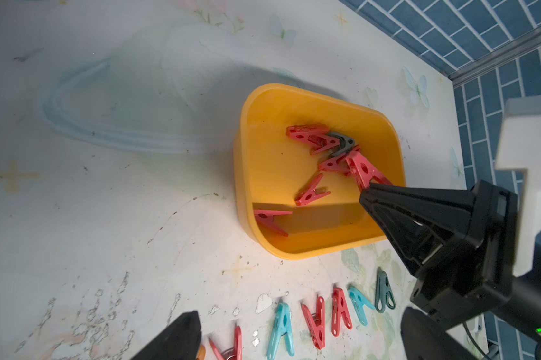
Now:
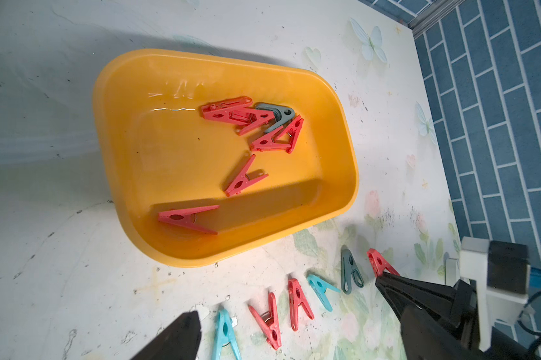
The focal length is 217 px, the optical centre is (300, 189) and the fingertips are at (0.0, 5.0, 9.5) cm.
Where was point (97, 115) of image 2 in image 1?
[242, 129]
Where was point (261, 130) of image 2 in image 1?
[329, 153]
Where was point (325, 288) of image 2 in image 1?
[362, 303]
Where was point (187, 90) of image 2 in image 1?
[281, 114]
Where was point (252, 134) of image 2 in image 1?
[321, 155]
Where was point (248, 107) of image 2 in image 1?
[322, 133]
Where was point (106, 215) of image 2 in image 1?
[211, 205]
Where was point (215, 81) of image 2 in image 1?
[305, 110]
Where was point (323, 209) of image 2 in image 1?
[368, 232]
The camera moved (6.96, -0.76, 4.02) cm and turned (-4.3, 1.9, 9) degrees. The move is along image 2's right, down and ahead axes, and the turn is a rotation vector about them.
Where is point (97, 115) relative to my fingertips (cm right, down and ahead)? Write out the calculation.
In image 1: (242, 129)
Lens distortion: small
With the camera's turn undone = (242, 129) rotated by (4.3, -1.9, -9) degrees = (223, 121)
Disparity in x = 223 − 97 = 126 px
Pixels from centre = 223 − 300 = -77 px
Depth = (focal length × move right − pixels from centre × move ahead) ÷ disparity = (217 × 6.96 − (-77) × 4.02) ÷ 126 = (1510.32 − (-309.54)) ÷ 126 = 1819.86 ÷ 126 = 14.4 cm
Right of the camera ≈ -13.5 cm
Down from the camera ≈ -4.7 cm
Offset = (right, down, depth) − fingertips = (-13.5, -4.7, 14.4) − (0.0, 5.0, 9.5) = (-13.5, -9.7, 4.9) cm
Would closing now pinch that exact spot? no
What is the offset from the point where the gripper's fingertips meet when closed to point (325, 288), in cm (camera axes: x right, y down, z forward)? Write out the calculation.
In image 1: (362, 303)
Lens distortion: small
With the camera's turn undone = (362, 303) rotated by (4.3, -1.9, -9) degrees = (367, 272)
Disparity in x = 367 − 325 = 42 px
Pixels from centre = 367 − 300 = 67 px
Depth = (focal length × move right − pixels from centre × move ahead) ÷ disparity = (217 × 6.96 − 67 × 4.02) ÷ 42 = (1510.32 − 269.34) ÷ 42 = 1240.98 ÷ 42 = 29.5 cm
Right of the camera ≈ 3.4 cm
Down from the camera ≈ 12.7 cm
Offset = (right, down, depth) − fingertips = (3.4, 12.7, 29.5) − (0.0, 5.0, 9.5) = (3.4, 7.7, 20.0) cm
Would closing now pinch that exact spot? no
